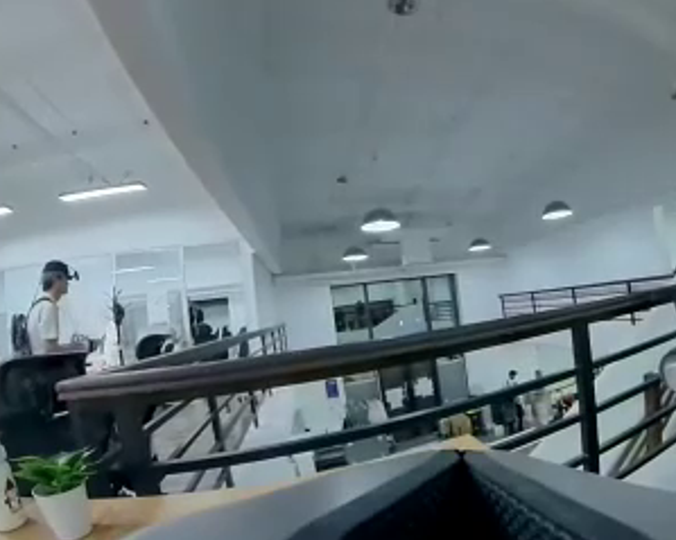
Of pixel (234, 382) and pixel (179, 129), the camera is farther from pixel (179, 129).
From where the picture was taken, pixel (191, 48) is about 157.2 centimeters away.
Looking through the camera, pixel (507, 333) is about 94.9 centimeters away.
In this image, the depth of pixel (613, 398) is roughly 97.7 centimeters.
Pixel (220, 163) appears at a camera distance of 248.1 centimeters.
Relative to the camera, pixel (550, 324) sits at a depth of 96.6 centimeters.
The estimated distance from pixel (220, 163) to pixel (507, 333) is 225.3 centimeters.
